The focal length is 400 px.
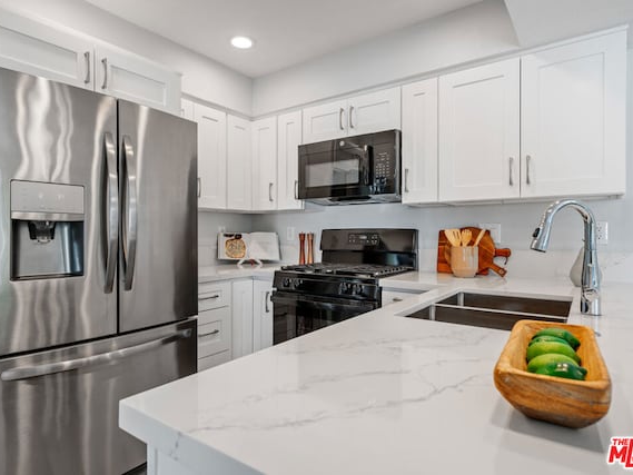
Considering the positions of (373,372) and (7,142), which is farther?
(7,142)

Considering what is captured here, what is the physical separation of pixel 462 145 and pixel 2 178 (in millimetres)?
2223

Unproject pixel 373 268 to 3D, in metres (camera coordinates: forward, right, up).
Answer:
(2.63, 0.37, -0.21)

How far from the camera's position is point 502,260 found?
2477mm

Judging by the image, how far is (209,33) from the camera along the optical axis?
2.52m

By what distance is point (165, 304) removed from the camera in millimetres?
1907

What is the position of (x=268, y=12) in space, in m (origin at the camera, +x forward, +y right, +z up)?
(2.30, -0.28, 1.31)

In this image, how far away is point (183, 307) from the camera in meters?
2.00

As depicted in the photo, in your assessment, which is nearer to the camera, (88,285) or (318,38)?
(88,285)

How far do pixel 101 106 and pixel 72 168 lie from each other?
0.31m

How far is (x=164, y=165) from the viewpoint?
192 centimetres

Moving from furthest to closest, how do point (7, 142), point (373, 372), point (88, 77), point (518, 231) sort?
point (518, 231) > point (88, 77) > point (7, 142) > point (373, 372)

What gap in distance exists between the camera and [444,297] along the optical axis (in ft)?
5.50

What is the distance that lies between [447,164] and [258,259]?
5.51 ft

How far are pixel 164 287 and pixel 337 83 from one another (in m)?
1.84

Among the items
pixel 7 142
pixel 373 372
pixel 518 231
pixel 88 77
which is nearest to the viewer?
pixel 373 372

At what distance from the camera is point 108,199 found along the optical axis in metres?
1.67

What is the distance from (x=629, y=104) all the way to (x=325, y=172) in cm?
176

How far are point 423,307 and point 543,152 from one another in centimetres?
123

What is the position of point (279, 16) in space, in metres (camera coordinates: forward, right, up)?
(2.34, -0.22, 1.31)

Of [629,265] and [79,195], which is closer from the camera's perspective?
[79,195]

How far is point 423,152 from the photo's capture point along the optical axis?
2474mm

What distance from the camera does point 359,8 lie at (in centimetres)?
229
